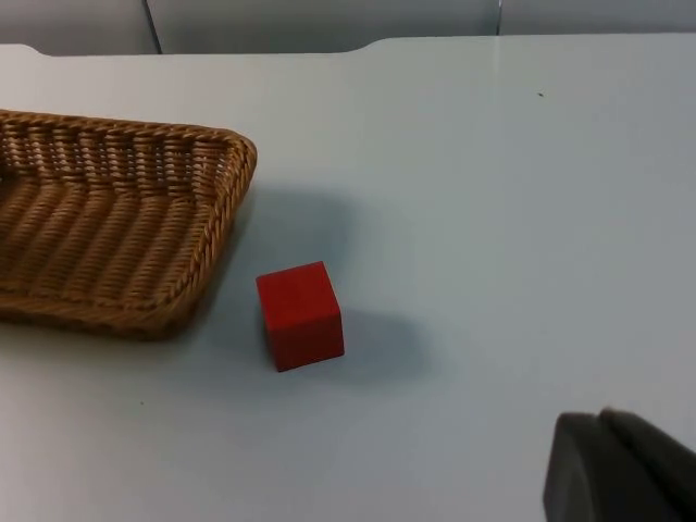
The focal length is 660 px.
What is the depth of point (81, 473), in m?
0.42
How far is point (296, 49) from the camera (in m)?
0.83
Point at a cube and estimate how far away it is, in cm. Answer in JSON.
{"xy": [300, 317], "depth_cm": 43.6}
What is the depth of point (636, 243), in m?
0.53
